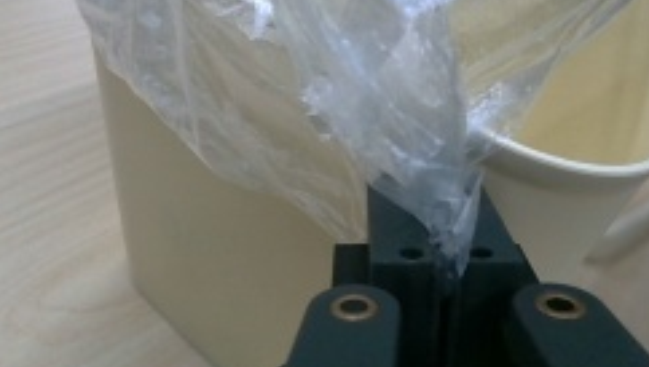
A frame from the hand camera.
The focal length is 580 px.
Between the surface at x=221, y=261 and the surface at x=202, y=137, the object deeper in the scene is the surface at x=221, y=261.
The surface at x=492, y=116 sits 9.7 cm from the camera.
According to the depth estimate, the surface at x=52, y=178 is 26.9 cm from the camera.
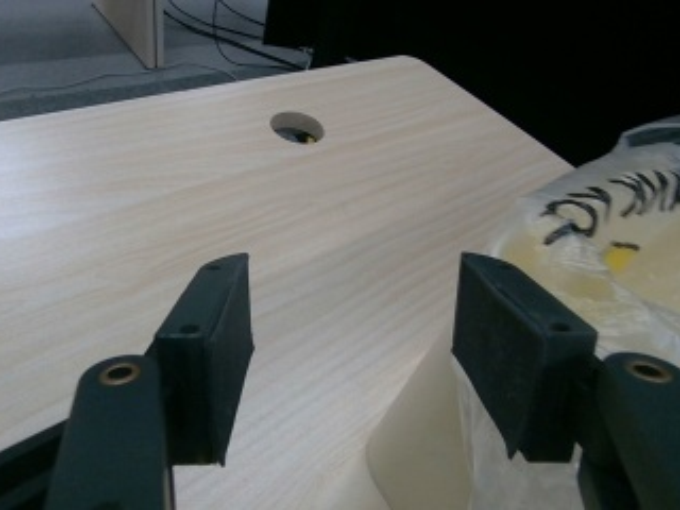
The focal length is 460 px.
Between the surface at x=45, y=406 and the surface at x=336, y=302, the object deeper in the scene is the surface at x=336, y=302.
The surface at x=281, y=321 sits 27.5 cm from the camera.
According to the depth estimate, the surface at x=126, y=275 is 26.7 cm from the camera.
